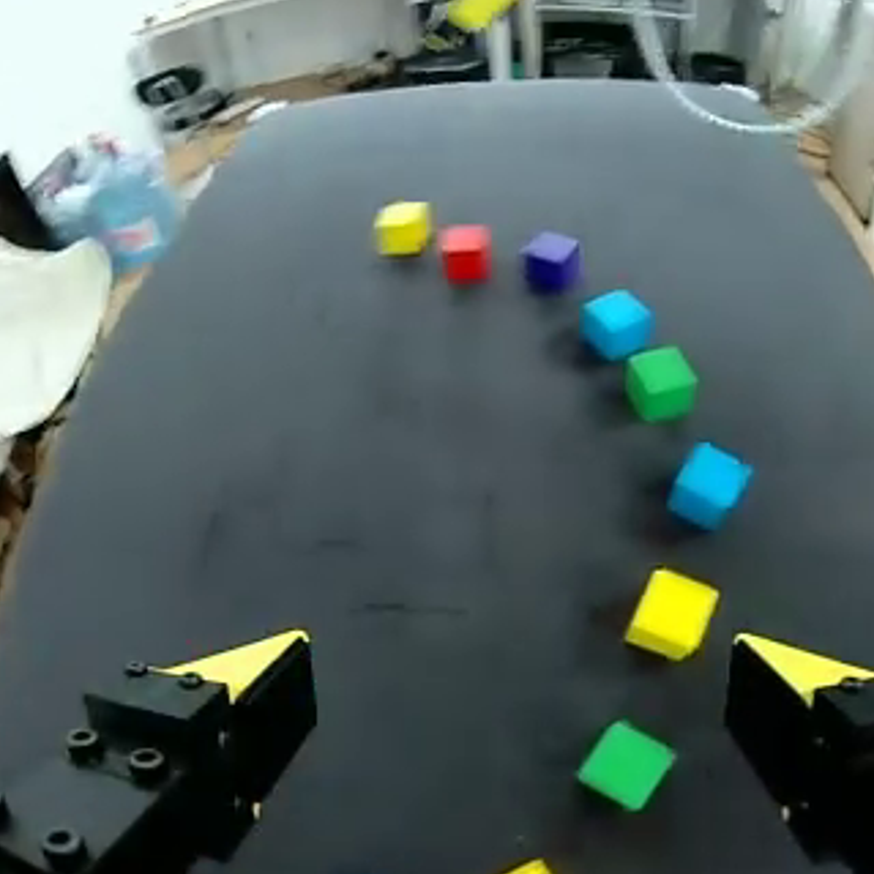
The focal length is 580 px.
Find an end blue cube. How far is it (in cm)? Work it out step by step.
Pixel: (615, 323)
Endpoints: (588, 338), (646, 309)
Apparent size = √((646 - 588)² + (338 - 309)²) = 65 px
Physical size ≈ 4.3 cm
Distance from the camera = focal length × physical size / apparent size = 580 × 4.3 / 65 = 38.4 cm
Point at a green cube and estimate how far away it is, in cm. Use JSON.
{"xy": [629, 763], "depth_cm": 21.1}
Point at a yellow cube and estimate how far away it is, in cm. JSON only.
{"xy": [670, 624], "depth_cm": 24.6}
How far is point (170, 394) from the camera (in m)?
0.375
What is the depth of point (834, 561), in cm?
28.8
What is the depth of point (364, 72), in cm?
257.9
